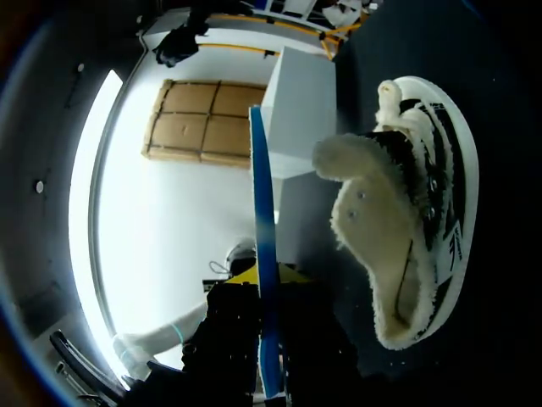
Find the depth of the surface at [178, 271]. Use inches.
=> 55.2 in
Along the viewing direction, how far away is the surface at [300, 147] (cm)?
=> 33.3 cm
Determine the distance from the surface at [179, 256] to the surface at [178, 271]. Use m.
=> 0.154 m
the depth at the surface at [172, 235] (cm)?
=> 140.3 cm
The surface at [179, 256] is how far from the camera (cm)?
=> 141.0 cm
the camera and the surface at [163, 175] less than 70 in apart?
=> Yes
